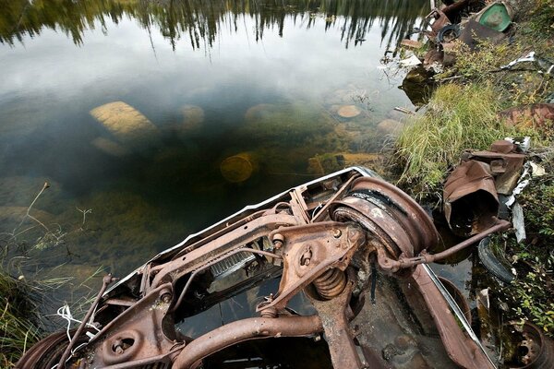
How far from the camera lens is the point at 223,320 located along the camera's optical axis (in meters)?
3.23

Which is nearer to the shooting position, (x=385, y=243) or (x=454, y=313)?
(x=385, y=243)

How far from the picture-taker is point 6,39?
30.2 feet

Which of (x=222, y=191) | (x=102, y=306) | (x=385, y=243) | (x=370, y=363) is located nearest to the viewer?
(x=385, y=243)

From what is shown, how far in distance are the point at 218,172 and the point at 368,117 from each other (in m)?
3.62

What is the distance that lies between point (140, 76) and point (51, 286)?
20.8 ft

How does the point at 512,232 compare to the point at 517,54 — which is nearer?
the point at 512,232

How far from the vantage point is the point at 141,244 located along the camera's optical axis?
4.18 meters

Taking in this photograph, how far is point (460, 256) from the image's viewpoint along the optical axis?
3580 mm

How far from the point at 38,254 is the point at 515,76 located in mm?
7806

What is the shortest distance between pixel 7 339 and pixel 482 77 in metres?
7.56

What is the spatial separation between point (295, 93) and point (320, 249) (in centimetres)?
651

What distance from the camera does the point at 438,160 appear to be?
467 centimetres

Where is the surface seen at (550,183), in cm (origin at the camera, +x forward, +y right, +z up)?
(350, 308, 2)

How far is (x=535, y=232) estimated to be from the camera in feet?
10.7

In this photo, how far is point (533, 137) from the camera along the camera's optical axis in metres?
3.96

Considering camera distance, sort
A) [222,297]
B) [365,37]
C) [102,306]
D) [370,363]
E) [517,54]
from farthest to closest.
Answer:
1. [365,37]
2. [517,54]
3. [222,297]
4. [102,306]
5. [370,363]

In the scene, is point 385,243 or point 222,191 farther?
point 222,191

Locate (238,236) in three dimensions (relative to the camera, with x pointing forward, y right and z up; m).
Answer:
(2.55, -0.31, -0.43)

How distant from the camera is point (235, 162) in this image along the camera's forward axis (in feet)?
18.6

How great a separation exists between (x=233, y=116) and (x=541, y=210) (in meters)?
5.48

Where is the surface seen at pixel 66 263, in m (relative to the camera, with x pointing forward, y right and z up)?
(3.84, -2.61, -0.98)

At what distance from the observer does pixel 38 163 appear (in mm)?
5445
